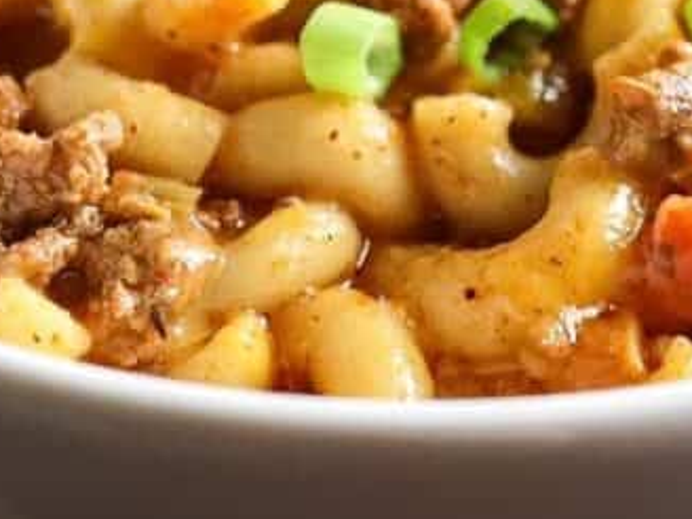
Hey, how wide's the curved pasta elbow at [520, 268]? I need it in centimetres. about 0.9 cm
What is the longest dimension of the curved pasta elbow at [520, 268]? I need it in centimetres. about 2.6 cm
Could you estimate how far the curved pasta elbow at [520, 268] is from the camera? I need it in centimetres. about 44.0 cm
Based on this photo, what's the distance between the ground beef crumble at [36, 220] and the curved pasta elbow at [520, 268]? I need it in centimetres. about 4.9 cm
